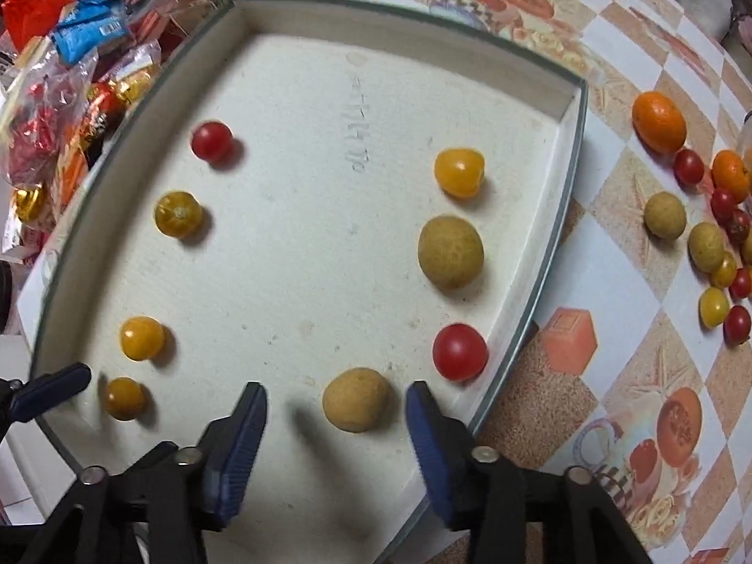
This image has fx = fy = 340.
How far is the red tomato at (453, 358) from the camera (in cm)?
12.5
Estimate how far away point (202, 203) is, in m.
0.16
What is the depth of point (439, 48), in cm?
13.2
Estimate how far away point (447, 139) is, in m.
0.14
